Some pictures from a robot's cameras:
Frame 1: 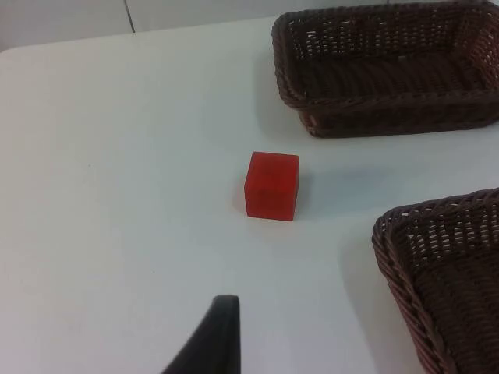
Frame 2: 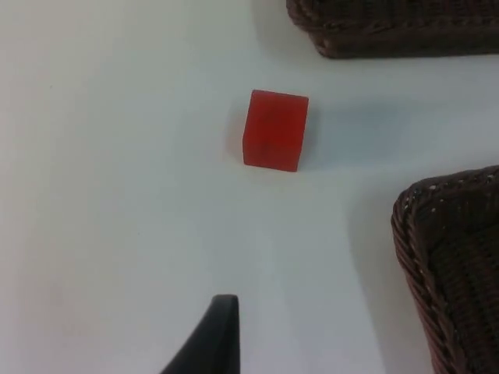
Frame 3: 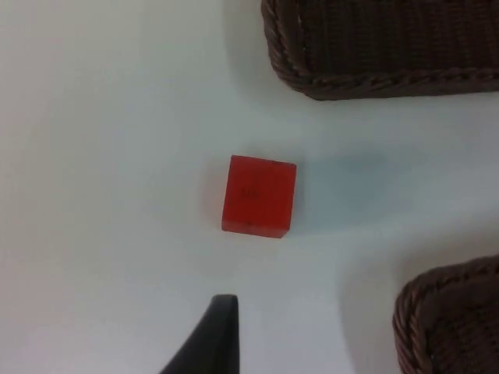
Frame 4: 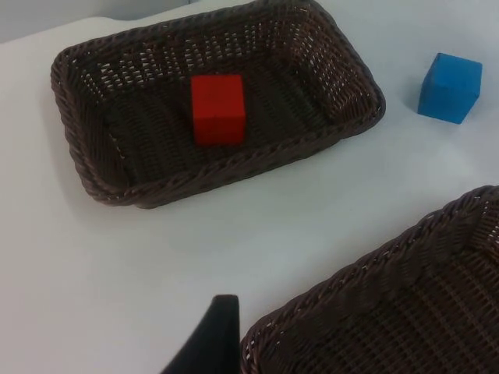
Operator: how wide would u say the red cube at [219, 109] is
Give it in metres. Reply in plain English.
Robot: Close to 0.050 m.
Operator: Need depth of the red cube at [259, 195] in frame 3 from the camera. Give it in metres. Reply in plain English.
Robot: Roughly 0.338 m.
